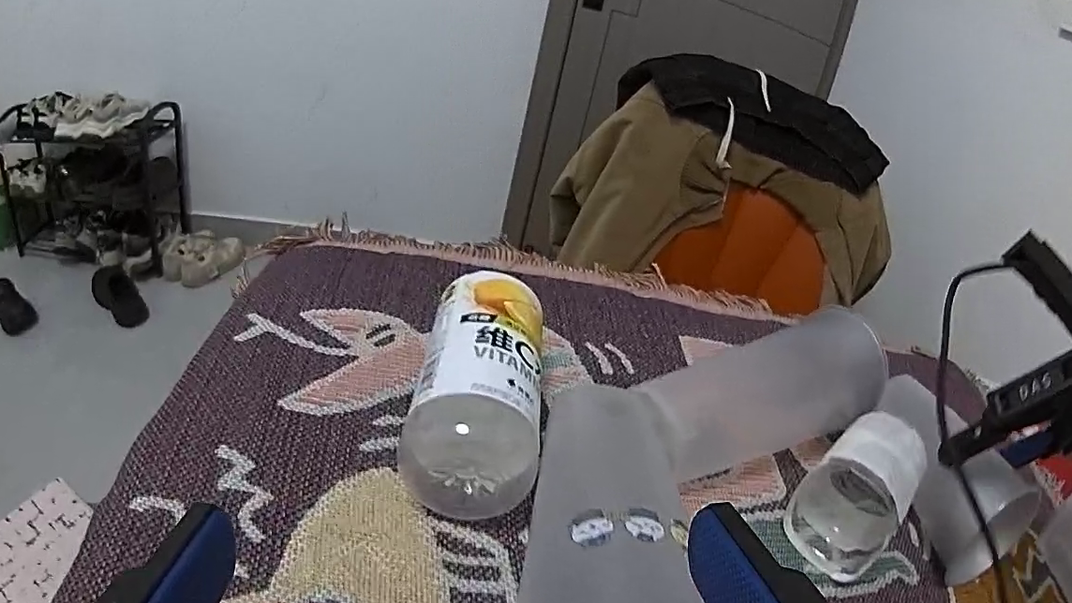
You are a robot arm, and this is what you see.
> Ignoring the half of the frame that the tumbler is in, which half remains to look at, right or left? Answer in JSON.
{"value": "left"}
> To move the tumbler to the centre of the picture, should it be slid left or right? Answer in JSON.
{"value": "left"}
